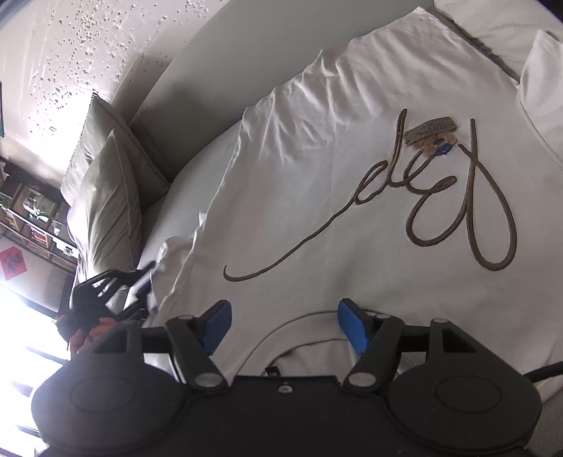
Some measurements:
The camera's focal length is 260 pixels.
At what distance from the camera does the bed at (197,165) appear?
~58.2 cm
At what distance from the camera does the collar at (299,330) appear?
~15.5 cm
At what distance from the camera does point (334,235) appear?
~18.4 cm
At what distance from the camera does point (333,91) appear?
~31.3 cm
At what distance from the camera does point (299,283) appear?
~18.0 cm
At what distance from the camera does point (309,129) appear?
~30.3 cm
